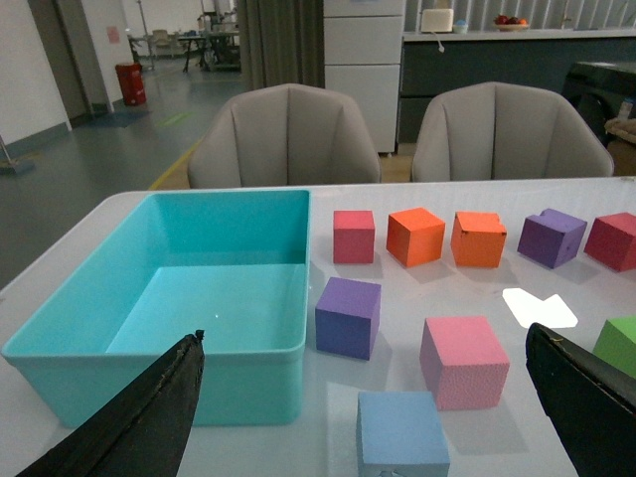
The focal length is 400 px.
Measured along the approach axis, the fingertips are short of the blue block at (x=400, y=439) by 9.7 cm.
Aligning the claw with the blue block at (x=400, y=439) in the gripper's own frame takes 5.1 cm to the right and 19.2 cm down.
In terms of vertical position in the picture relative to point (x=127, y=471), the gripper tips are further up.
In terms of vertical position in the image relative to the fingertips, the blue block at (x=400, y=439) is further down.
